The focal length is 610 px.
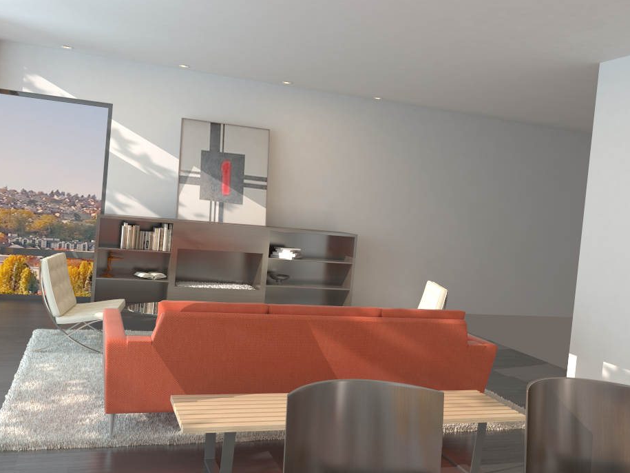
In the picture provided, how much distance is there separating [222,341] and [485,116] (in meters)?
7.27

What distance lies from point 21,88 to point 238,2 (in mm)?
3734

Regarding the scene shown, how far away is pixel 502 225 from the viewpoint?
9993mm

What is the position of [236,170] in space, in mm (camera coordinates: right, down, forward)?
(-1054, -883, 8174)

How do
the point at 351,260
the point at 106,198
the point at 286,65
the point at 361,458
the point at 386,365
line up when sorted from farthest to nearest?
the point at 351,260 > the point at 106,198 > the point at 286,65 > the point at 386,365 > the point at 361,458

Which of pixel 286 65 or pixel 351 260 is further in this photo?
pixel 351 260

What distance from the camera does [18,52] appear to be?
7393 mm

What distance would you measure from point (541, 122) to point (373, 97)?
2.88 metres

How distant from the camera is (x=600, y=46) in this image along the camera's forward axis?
5.54 m

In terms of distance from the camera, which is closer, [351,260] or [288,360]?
[288,360]

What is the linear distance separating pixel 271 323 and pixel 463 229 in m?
6.65

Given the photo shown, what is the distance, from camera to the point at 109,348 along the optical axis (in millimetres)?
3374

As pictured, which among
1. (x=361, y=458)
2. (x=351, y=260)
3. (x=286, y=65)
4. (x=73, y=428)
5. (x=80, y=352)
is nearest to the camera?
(x=361, y=458)

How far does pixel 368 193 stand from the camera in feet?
30.0

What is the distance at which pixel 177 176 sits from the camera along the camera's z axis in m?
8.16

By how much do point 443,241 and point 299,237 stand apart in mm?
2436

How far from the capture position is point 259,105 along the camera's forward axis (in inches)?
333

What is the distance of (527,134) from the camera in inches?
395

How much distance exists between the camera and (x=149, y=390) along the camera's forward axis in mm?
3519

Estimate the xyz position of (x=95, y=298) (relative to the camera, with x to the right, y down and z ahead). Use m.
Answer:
(-2.81, 0.80, 7.77)

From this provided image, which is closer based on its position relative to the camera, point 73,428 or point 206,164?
point 73,428

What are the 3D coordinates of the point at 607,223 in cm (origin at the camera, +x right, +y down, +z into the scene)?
(278, -12, 585)

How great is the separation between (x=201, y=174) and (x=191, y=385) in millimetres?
4782
